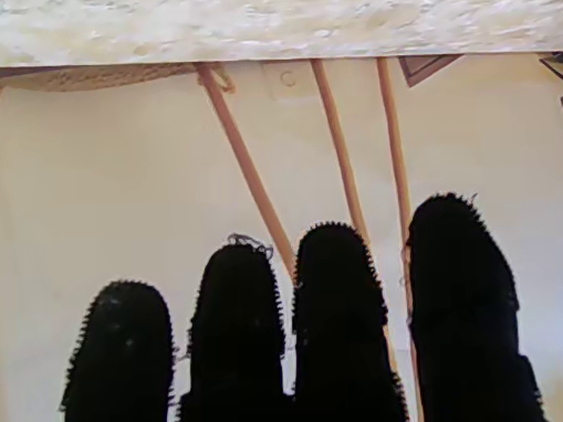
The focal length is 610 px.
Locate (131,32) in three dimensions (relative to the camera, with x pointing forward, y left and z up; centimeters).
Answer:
(45.2, 10.0, 12.3)

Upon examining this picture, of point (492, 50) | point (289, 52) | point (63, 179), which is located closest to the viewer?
point (63, 179)

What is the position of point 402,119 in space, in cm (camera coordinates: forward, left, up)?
(57.7, -11.7, 8.8)

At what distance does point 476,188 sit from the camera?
588 mm

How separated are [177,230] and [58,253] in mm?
84

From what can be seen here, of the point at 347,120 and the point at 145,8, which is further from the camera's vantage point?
the point at 347,120

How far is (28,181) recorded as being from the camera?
462 mm

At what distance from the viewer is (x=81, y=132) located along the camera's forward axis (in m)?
0.486

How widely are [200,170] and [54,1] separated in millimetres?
163

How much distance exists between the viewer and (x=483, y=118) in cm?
61.4

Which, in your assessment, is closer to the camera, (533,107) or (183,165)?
(183,165)

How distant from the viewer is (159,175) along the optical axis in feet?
1.630

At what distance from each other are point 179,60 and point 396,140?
0.203 m

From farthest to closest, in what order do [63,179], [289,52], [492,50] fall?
[492,50], [289,52], [63,179]

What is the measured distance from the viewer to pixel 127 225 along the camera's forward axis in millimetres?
477

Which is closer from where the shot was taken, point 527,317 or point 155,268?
point 155,268

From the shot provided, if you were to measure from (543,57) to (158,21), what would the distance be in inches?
18.00

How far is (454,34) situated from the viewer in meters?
0.559

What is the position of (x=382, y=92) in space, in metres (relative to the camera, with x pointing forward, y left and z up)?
(0.576, -0.098, 0.113)

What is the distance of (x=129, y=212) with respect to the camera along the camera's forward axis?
480 mm

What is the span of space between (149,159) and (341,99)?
0.587 ft

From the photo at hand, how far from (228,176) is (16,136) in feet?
0.496

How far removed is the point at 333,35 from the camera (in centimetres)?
52.0
